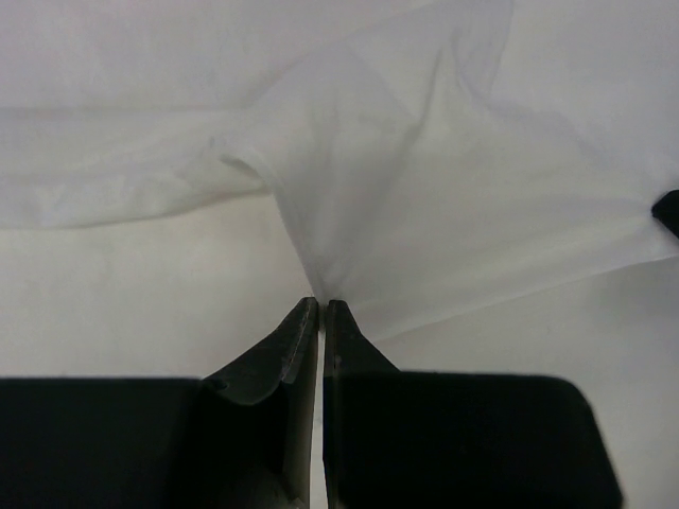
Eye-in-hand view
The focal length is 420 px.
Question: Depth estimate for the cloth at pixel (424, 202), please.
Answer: 188 millimeters

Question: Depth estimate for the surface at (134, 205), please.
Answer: 156 millimeters

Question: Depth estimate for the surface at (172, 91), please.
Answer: 152 millimeters

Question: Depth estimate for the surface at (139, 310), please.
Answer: 167 millimeters

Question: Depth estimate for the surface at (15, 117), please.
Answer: 140 millimeters

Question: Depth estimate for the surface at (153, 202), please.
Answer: 157 millimeters

